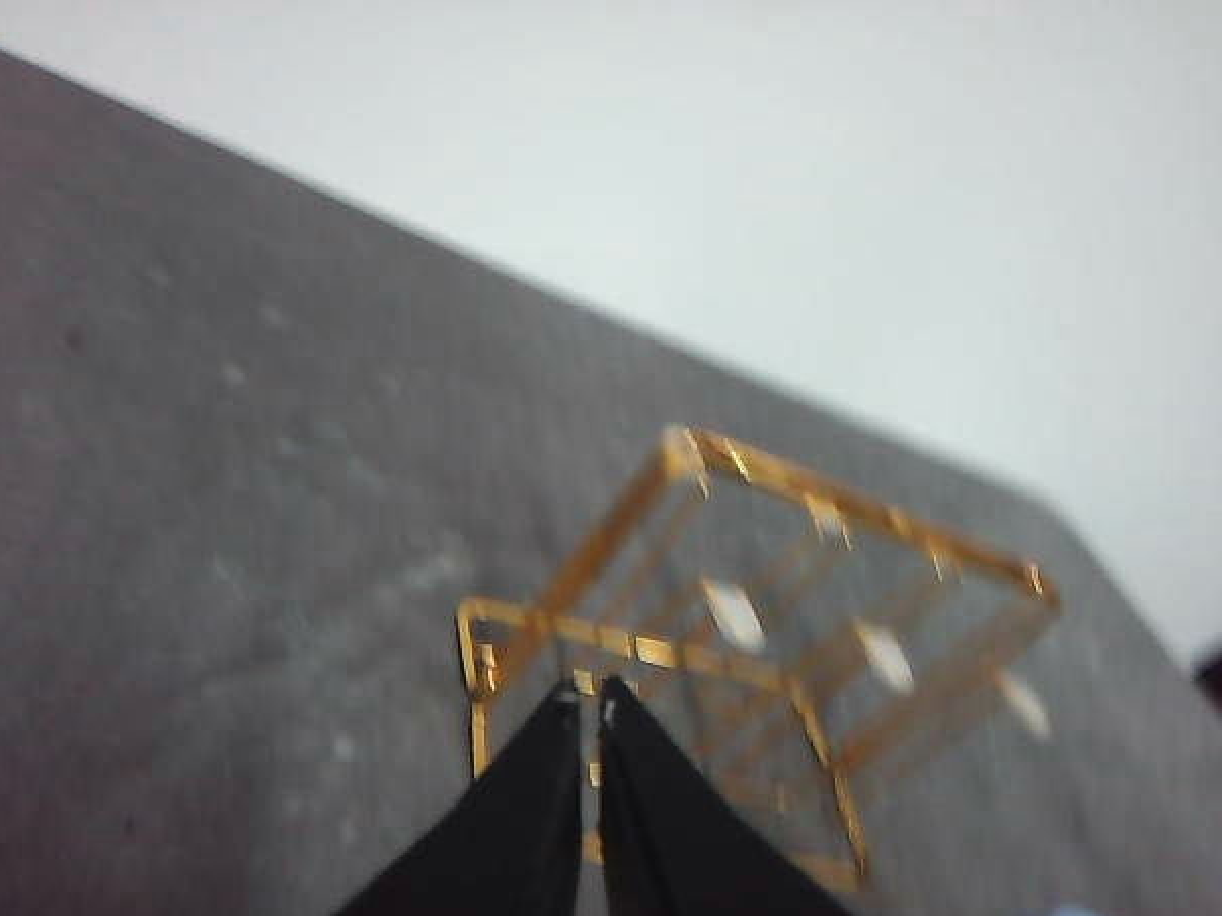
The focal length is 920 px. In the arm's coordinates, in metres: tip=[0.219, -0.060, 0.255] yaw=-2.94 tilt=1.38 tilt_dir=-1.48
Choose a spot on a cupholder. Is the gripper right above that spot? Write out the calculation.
Cupholder: at (679, 653)
Where the gripper would land: below the image
Offset right in the image ≈ 0.185 m
Offset up in the image ≈ 0.314 m
Image right, in the arm's axes = (cos(yaw), sin(yaw)) = (cos(-2.94), sin(-2.94)) = (-0.980, -0.200)
Image up, in the arm's axes = (-sin(yaw), cos(yaw)) = (0.200, -0.980)
Move = offset right × image right + offset up × image up = 0.185 × (-0.980, -0.200) + 0.314 × (0.200, -0.980) = (-0.118, -0.345) m
New position = tip + move = (0.219, -0.060) + (-0.118, -0.345) = (0.101, -0.405) m
Distance to move = √((-0.118)² + (-0.345)²) = 0.365 m
Lined up (within 0.02 m)? 0.365 ≥ 0.02, so no
